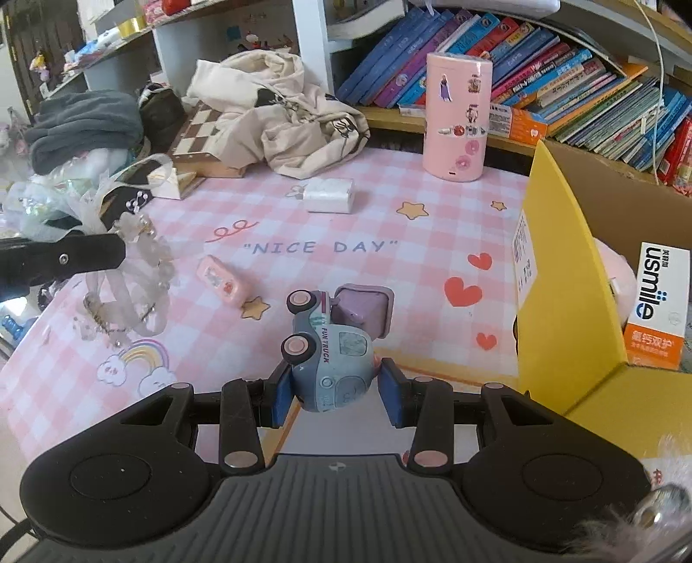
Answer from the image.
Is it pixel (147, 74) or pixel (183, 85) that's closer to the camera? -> Pixel (183, 85) is closer.
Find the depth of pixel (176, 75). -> Somewhere near 22.8 inches.
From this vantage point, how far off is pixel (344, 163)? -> It's roughly 17.3 inches from the lens.
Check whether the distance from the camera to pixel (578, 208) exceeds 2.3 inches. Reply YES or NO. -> YES
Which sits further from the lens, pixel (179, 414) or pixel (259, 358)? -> Pixel (259, 358) is more distant.
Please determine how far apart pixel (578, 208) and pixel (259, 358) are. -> It comes to 9.4 inches.
